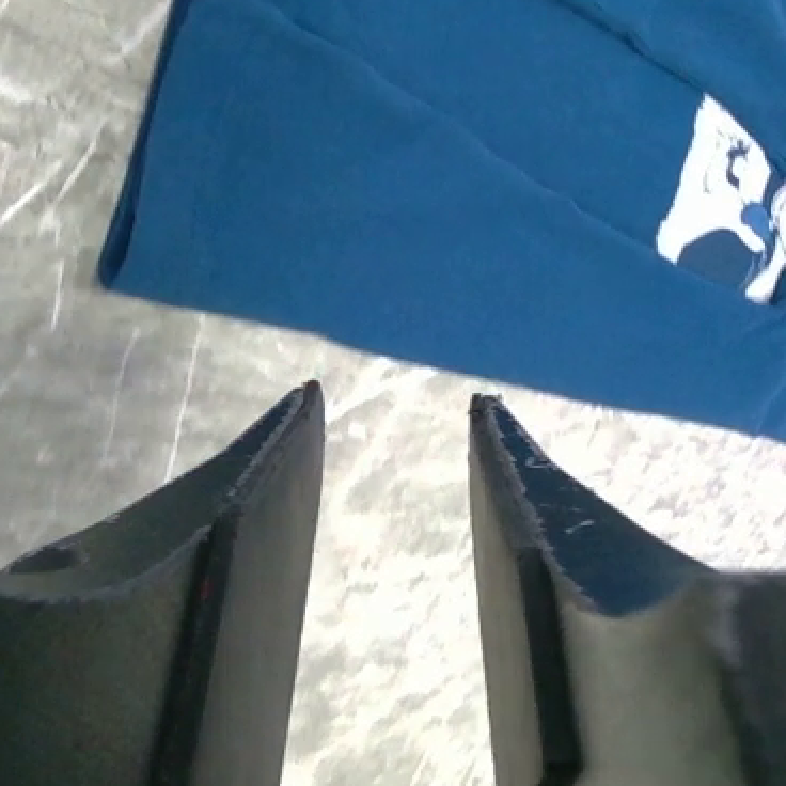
In order to align with the blue cloth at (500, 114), should the arm translate left or right?
Right.
How much more must the gripper move forward for its fingers to be level with the blue cloth (centimeters)?
19.5cm.
